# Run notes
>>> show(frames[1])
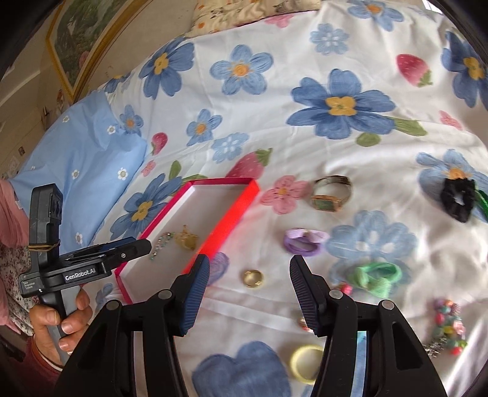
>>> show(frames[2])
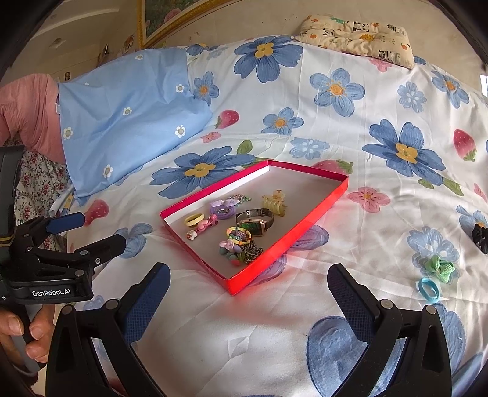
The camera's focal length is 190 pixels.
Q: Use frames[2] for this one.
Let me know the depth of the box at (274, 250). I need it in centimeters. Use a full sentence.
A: The camera depth at the box at (274, 250) is 20.3 centimeters.
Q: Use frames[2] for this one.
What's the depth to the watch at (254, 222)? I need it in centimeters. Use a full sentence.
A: From where the picture was taken, the watch at (254, 222) is about 25.1 centimeters away.
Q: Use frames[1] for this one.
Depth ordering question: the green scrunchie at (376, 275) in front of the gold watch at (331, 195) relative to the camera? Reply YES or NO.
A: YES.
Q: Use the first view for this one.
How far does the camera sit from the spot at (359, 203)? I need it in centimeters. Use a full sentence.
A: The distance between the camera and the spot at (359, 203) comes out to 21.4 centimeters.
